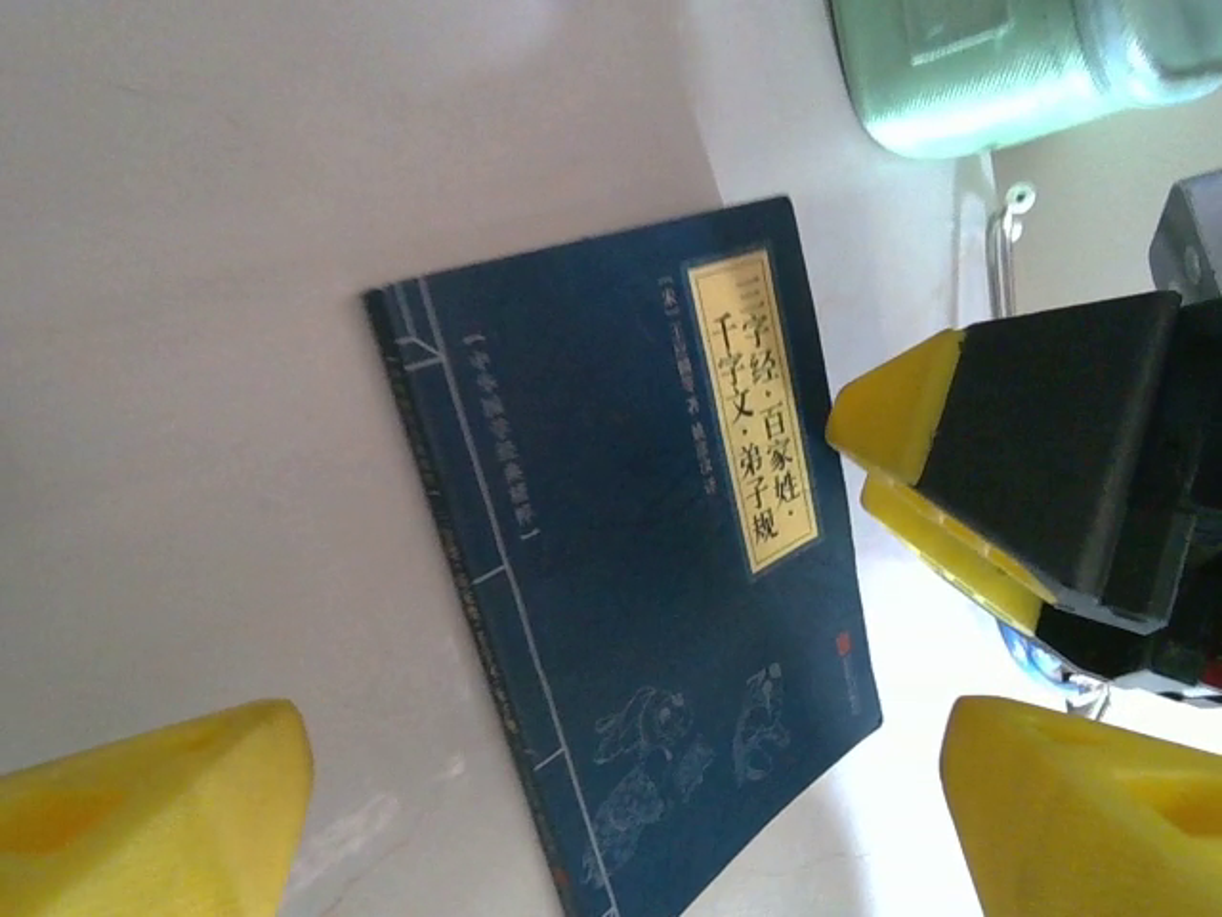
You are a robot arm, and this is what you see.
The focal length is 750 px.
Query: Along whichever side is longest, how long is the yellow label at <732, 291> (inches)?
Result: roughly 4 inches
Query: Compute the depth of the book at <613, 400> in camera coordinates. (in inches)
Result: roughly 8 inches
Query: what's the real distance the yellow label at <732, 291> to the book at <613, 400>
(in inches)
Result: roughly 2 inches
